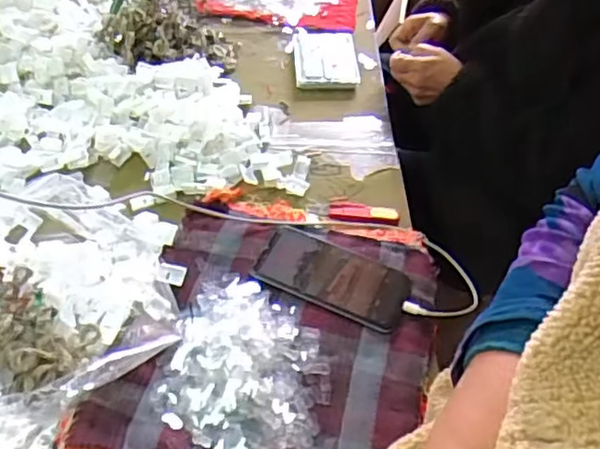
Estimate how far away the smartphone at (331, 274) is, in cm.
66.9
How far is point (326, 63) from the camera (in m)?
0.990
